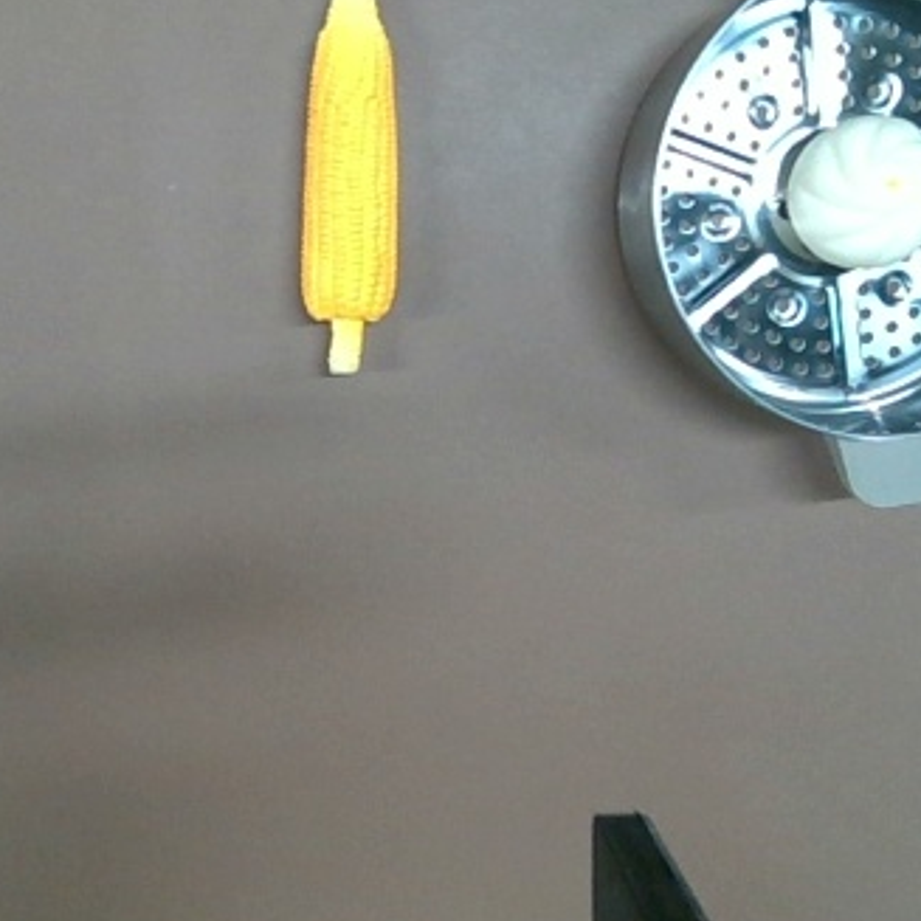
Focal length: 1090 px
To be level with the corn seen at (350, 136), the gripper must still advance 0.408m.
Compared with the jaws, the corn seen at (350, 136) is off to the right.
